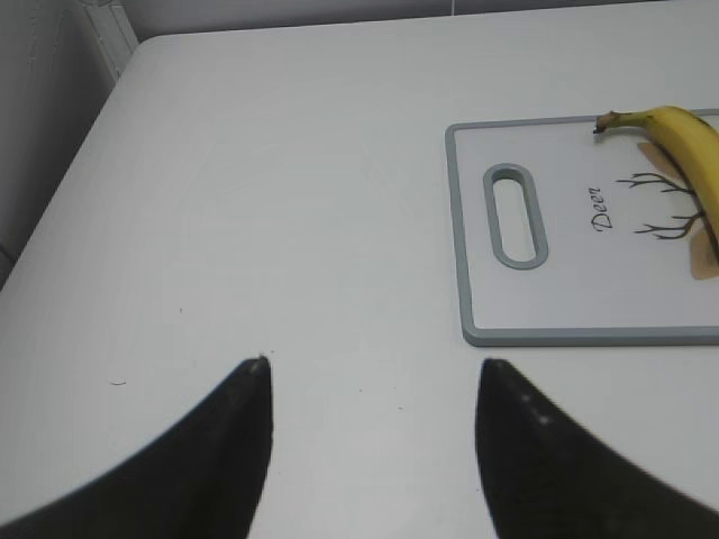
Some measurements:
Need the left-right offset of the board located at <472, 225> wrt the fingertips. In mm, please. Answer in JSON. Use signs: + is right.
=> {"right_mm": 84}
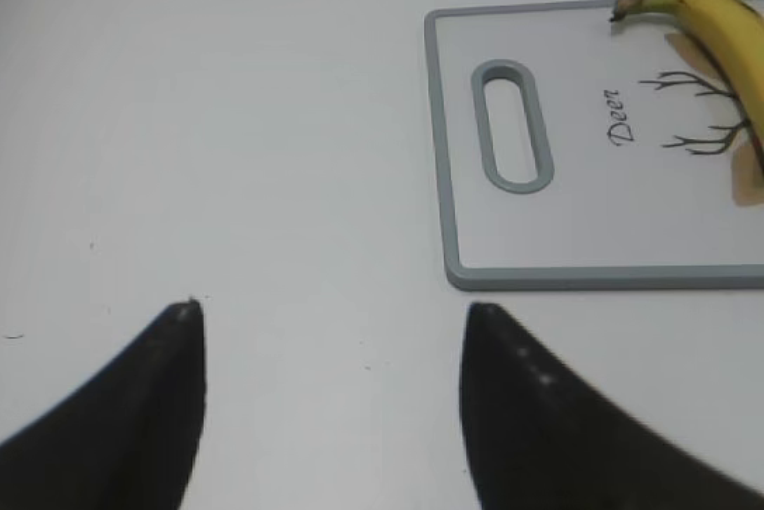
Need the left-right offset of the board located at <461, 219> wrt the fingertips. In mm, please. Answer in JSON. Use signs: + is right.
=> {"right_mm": 79}
